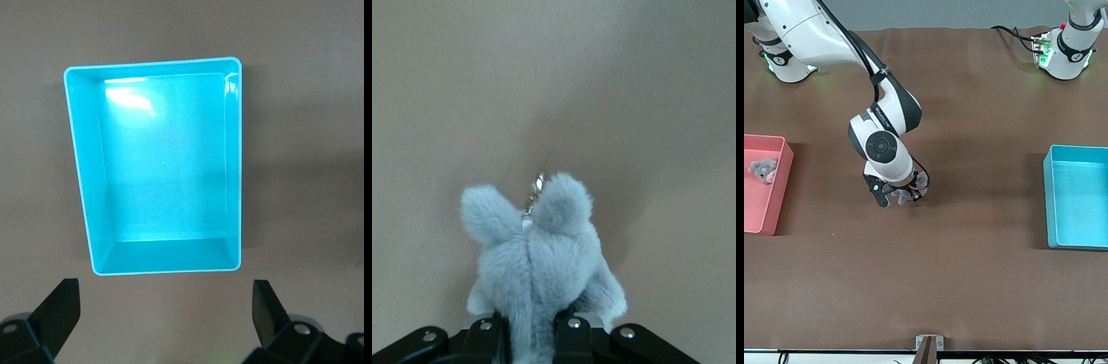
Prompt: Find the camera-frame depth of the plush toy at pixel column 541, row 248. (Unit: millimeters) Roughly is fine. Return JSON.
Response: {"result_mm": 132}

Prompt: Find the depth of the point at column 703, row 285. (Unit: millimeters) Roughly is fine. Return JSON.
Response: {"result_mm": 225}

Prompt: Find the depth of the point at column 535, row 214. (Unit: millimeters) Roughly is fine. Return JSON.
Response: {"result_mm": 142}

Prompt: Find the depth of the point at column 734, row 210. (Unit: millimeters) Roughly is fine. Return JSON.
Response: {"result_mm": 211}

